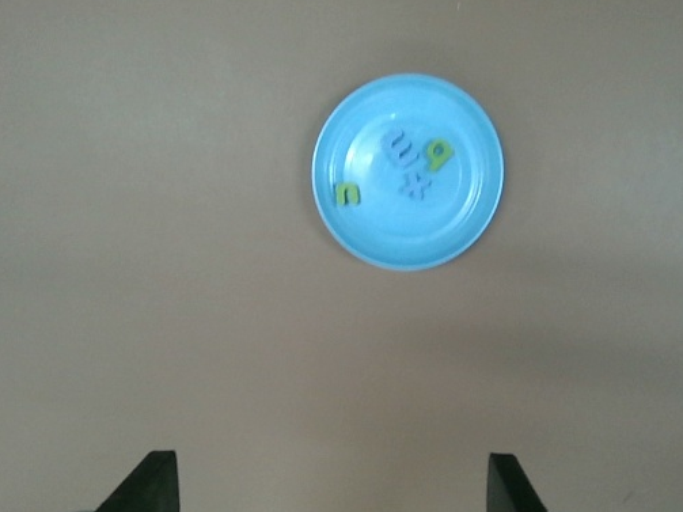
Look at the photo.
Align with the blue plate at (408, 156): left or right?
A) left B) right
Answer: B
By how much should the gripper move forward to bring its tips level with the blue plate at (408, 156)?
A) 89.4 cm B) 19.2 cm C) 41.5 cm
Answer: C
In the gripper's camera frame: up or down to point at the blue plate at (408, 156)?
A) down B) up
Answer: B
